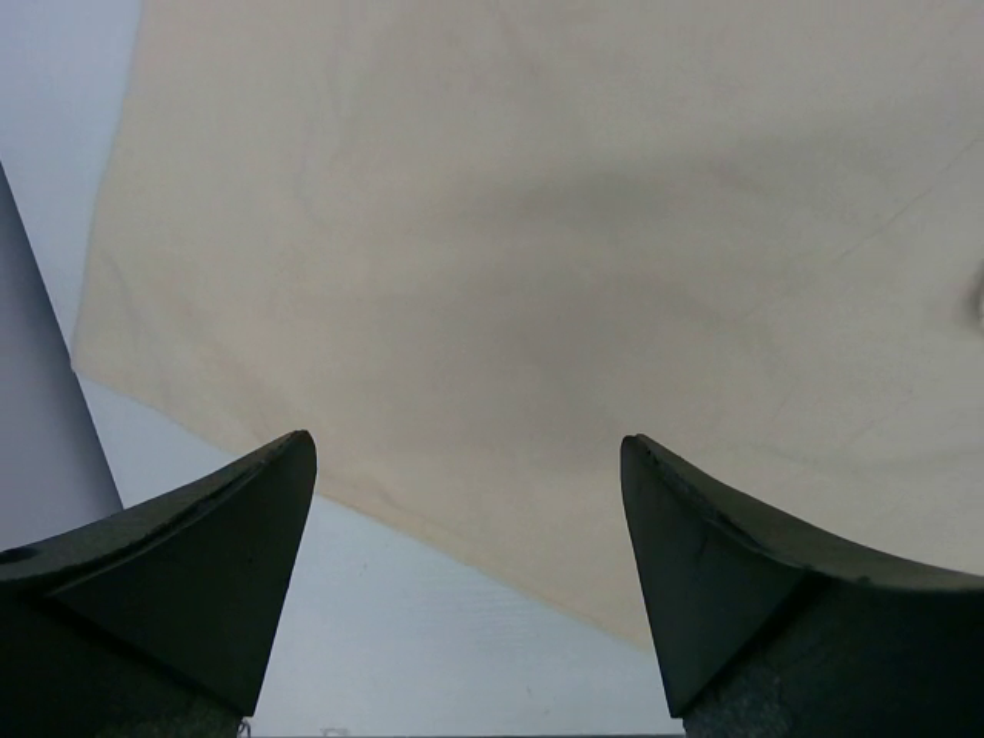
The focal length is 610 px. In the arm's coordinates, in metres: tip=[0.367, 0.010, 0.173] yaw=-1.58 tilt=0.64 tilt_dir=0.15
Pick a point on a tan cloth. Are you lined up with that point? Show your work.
Tan cloth: at (472, 242)
Going straight down, the gripper lands at: (521, 332)
Error right in the image: about -0.024 m
Error up in the image: about 0.043 m
Image right, in the arm's axes = (cos(yaw), sin(yaw)) = (cos(-1.58), sin(-1.58)) = (-0.009, -1.000)
Image up, in the arm's axes = (-sin(yaw), cos(yaw)) = (1.000, -0.009)
Move = error right * image right + error up * image up = -0.024 * (-0.009, -1.000) + 0.043 * (1.000, -0.009) = (0.043, 0.024) m
Goal = tip + move = (0.367, 0.010) + (0.043, 0.024) = (0.410, 0.034) m
Length of the move = sqrt(0.043^2 + 0.024^2) = 0.049 m
Lined up (within 0.02 m)? 0.049 >= 0.02, so no
